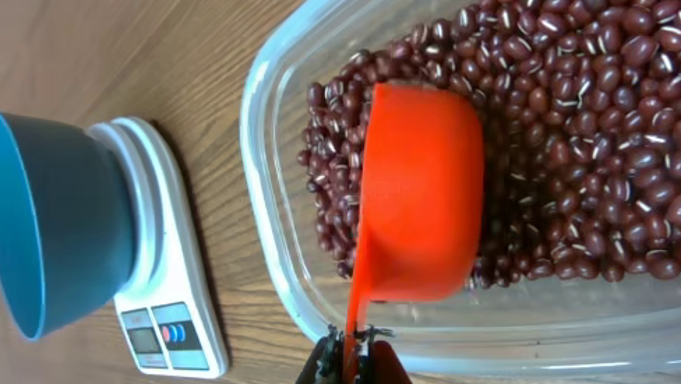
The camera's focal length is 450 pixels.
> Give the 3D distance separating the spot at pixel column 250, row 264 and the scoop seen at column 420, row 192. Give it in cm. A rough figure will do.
22cm.
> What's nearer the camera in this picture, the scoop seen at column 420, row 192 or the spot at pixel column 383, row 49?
The scoop seen at column 420, row 192.
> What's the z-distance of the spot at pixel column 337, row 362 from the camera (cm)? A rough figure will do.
8cm.
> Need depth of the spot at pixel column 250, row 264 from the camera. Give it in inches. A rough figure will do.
12in.
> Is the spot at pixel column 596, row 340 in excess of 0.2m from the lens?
Nope.
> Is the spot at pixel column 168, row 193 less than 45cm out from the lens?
Yep.
